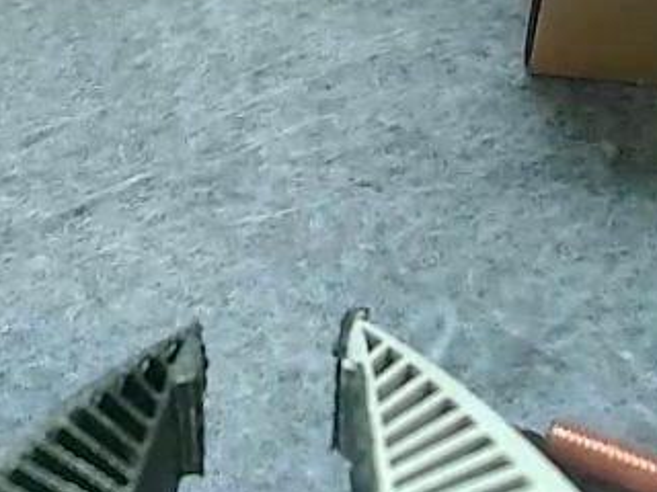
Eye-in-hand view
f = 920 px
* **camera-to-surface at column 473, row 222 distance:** 214 millimetres.
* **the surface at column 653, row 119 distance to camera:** 222 millimetres.
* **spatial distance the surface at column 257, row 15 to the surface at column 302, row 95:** 30 millimetres.
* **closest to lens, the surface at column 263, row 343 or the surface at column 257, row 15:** The surface at column 263, row 343.
